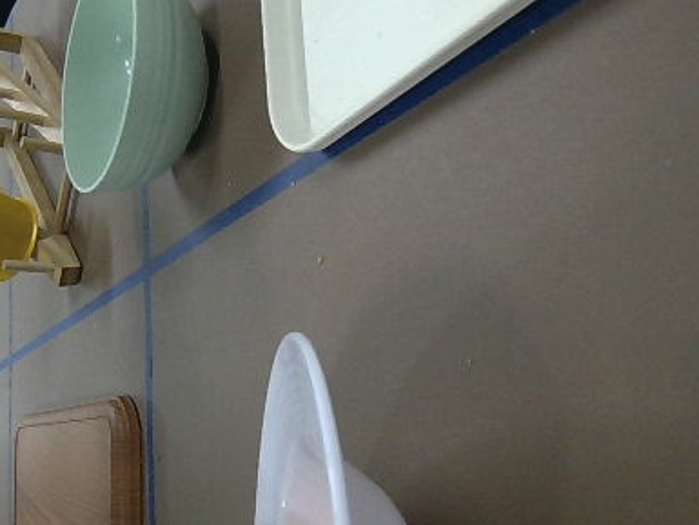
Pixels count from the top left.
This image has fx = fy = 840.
Is the point at (356, 369) further back in the scene than the point at (516, 316)? Answer yes or no.
Yes
Looking at this photo, what's the depth of the point at (29, 157)? Answer in centimeters. Digits only.
80.6
Is the point at (583, 516) nearer the camera than the point at (485, 247) is? Answer yes or no.
Yes
